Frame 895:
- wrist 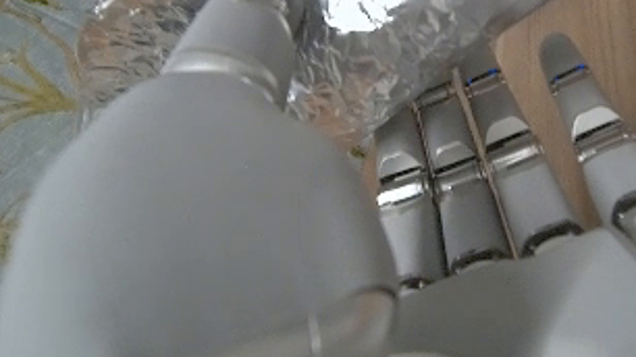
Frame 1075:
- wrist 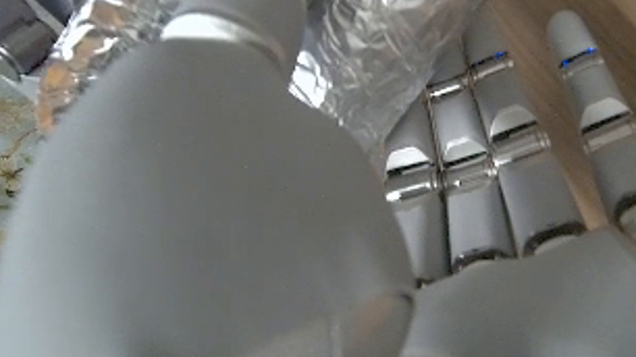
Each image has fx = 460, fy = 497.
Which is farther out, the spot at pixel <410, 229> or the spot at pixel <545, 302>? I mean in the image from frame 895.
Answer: spot at pixel <410, 229>
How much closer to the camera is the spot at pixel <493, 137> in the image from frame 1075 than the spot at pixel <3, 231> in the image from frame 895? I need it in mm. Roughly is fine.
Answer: 380
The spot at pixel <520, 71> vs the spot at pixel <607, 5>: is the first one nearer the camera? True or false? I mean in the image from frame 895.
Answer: false
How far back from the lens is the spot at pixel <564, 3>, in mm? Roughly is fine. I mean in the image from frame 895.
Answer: 316
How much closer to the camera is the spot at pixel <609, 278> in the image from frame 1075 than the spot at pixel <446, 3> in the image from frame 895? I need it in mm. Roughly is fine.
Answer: 40
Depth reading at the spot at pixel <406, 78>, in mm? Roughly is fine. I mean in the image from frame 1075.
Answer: 118
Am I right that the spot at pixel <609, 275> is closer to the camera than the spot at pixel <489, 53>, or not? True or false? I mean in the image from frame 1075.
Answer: true
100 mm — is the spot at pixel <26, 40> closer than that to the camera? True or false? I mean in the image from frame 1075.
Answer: false
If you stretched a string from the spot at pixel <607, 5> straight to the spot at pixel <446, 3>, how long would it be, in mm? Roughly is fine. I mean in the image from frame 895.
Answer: 236
